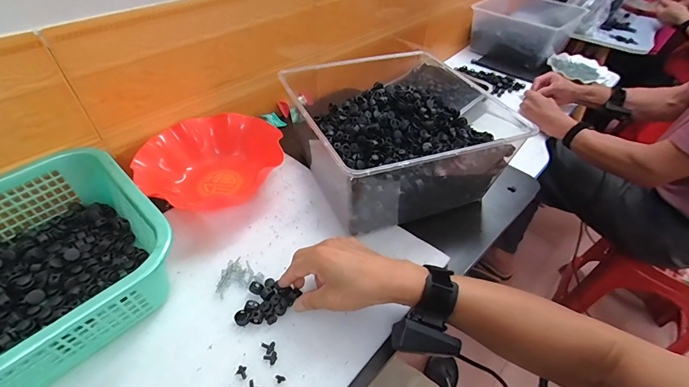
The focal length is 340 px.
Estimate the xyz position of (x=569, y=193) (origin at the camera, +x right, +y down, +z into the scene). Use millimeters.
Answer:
(636, 1, 965)

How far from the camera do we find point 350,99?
62.9 centimetres

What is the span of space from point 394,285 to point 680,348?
3.665 feet

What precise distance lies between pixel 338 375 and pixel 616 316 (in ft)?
4.819

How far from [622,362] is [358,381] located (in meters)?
0.259

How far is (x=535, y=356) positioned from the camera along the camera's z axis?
362 mm

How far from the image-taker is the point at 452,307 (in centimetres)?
36.7

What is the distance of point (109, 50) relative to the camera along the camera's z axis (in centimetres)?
47.9

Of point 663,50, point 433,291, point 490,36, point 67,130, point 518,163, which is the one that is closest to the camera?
point 433,291

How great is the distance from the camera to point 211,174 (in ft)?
1.957

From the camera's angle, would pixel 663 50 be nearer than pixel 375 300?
No

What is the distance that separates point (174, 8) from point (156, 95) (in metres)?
0.139

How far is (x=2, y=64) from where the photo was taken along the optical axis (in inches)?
16.36

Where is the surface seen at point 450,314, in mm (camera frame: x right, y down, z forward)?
(115, 131, 370)

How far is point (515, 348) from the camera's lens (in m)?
0.369

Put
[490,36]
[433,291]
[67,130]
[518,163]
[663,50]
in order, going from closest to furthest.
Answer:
[433,291] → [67,130] → [518,163] → [490,36] → [663,50]

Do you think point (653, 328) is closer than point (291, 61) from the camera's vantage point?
No

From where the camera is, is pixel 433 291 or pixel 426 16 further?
pixel 426 16

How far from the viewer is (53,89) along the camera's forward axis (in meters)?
0.459

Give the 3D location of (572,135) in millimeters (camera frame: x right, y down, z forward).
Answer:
(551, -141, 824)

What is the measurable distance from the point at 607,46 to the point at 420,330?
1.473m

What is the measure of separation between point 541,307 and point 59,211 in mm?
651

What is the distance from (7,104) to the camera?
0.435 metres
